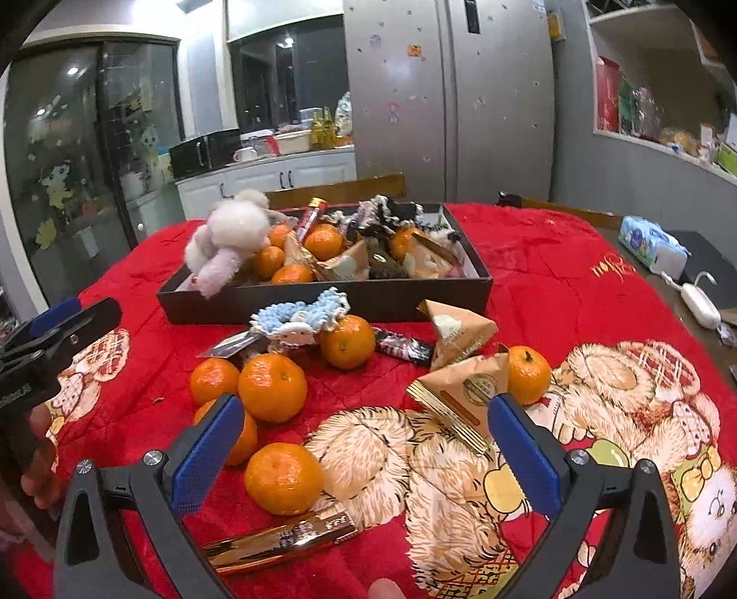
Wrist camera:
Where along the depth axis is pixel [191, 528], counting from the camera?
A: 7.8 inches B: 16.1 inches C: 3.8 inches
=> C
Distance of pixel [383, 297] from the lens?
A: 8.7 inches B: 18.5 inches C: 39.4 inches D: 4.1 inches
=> A
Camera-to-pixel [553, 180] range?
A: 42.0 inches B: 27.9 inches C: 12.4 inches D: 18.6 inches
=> A
